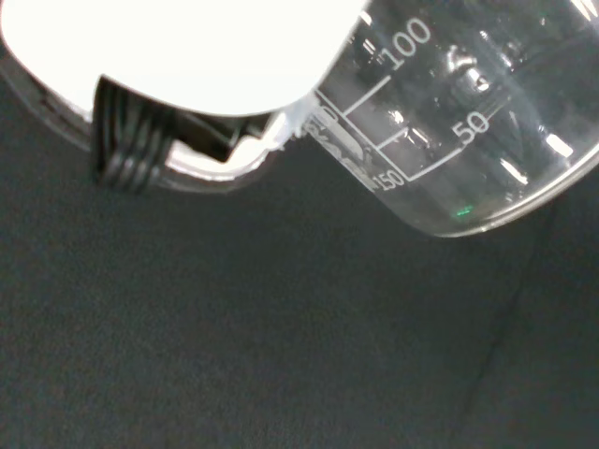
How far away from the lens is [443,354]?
32.3cm

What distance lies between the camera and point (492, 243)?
330 mm

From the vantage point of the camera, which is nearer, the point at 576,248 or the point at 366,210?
the point at 366,210

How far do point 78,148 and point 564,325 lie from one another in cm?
29.7

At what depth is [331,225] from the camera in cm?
28.9

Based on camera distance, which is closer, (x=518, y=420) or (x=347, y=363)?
(x=347, y=363)

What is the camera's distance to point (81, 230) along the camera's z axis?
24.3cm

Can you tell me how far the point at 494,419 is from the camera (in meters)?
0.342

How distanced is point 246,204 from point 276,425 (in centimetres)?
11.2

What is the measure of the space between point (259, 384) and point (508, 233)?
16.8cm

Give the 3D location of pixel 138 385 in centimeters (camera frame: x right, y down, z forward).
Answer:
(-7.3, 7.2, 25.7)

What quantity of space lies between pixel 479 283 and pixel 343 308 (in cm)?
8.8

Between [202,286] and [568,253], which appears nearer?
[202,286]

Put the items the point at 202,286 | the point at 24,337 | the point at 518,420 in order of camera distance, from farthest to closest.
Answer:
1. the point at 518,420
2. the point at 202,286
3. the point at 24,337

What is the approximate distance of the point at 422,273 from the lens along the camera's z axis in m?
0.313

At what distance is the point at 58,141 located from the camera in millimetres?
236

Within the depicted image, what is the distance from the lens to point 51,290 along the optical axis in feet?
0.787

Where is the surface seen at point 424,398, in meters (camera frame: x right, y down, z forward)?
(0.068, 0.096, 0.320)

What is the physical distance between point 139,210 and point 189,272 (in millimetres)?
36

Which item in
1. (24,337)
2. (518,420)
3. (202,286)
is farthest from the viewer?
(518,420)

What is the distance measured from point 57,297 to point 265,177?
4.14 inches

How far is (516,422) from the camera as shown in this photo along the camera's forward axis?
0.349m

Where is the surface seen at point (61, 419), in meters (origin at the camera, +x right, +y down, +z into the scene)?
(-0.102, 0.083, 0.246)
